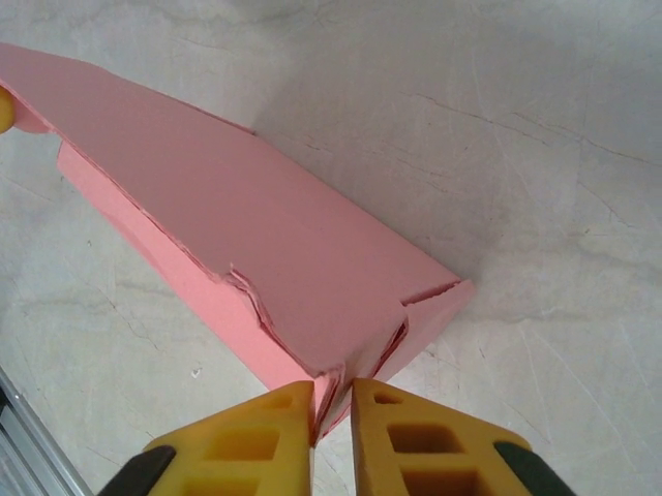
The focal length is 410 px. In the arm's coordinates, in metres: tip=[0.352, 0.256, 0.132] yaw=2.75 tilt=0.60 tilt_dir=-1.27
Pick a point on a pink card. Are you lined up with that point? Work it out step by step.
Pink card: at (313, 291)
Spot straight below the gripper: (428, 316)
Offset right in the picture ~ -0.001 m
Offset up in the picture ~ 0.026 m
Picture right, in the arm's axes = (cos(yaw), sin(yaw)) = (cos(2.75), sin(2.75)) = (-0.924, 0.382)
Picture up, in the arm's axes = (-sin(yaw), cos(yaw)) = (-0.382, -0.924)
Move = offset right * picture right + offset up * picture up = -0.001 * (-0.924, 0.382) + 0.026 * (-0.382, -0.924) = (-0.009, -0.024) m
New position = tip + move = (0.352, 0.256) + (-0.009, -0.024) = (0.343, 0.232) m
Distance to move = sqrt((-0.009)**2 + (-0.024)**2) = 0.026 m
Lined up (within 0.02 m)? 0.026 >= 0.02, so no
